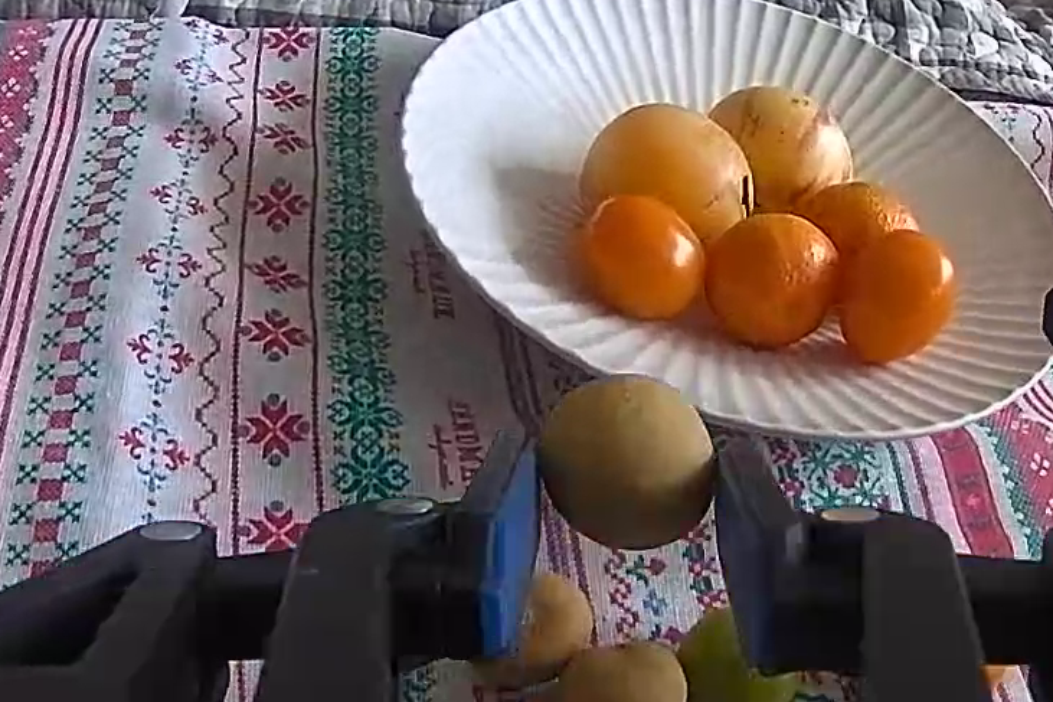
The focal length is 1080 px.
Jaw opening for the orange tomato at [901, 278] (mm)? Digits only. 31
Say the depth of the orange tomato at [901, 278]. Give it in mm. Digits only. 282
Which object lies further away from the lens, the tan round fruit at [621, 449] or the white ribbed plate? white ribbed plate
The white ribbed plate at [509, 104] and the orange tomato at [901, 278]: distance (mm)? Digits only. 135
